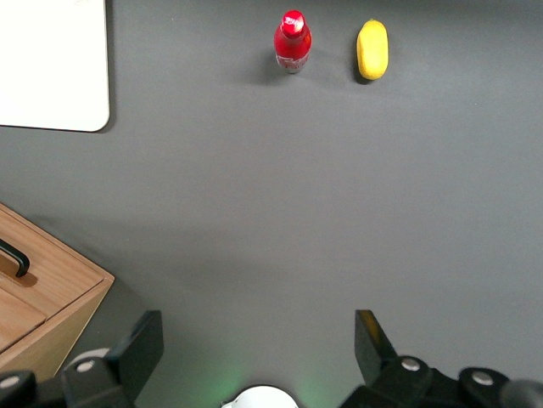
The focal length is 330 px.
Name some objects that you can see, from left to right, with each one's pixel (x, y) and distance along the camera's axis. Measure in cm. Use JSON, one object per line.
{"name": "wooden drawer cabinet", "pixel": [44, 310], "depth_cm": 47.9}
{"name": "white board", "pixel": [53, 68], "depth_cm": 55.7}
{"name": "red bottle", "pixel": [293, 36], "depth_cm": 38.8}
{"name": "yellow oblong object", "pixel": [372, 43], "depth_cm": 49.8}

